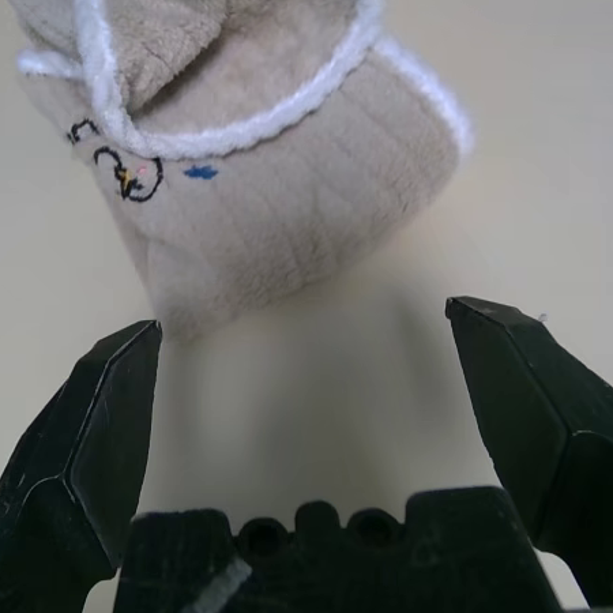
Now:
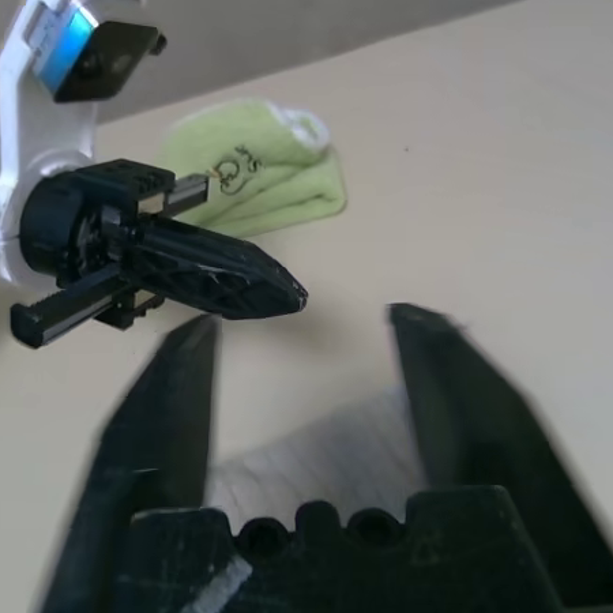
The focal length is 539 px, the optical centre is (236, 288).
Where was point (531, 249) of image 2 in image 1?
out of view
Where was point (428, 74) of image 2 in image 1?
out of view
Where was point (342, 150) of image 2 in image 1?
out of view
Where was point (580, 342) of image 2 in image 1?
out of view
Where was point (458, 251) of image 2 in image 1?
out of view
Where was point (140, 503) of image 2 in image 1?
on the gripper
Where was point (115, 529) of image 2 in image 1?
on the gripper
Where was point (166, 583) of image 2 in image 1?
on the gripper
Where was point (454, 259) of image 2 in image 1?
out of view
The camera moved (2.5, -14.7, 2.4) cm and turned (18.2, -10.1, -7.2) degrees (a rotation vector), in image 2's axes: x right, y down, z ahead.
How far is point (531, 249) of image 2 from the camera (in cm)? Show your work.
In image 1: out of view, so can't triangulate
Depth by eye ≈ 37.4 cm
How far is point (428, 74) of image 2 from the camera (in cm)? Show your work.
In image 1: out of view, so can't triangulate
Depth by eye ≈ 61.9 cm
